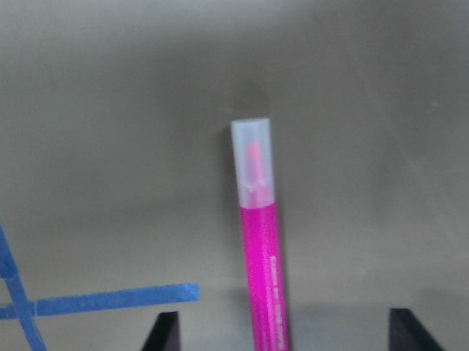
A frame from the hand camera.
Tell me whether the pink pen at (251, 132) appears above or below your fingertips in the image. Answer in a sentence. In the image, the pink pen at (251, 132) is above the fingertips.
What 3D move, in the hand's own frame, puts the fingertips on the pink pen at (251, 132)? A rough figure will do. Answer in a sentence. Shift 0 inches left, 3 inches up and 1 inch forward.
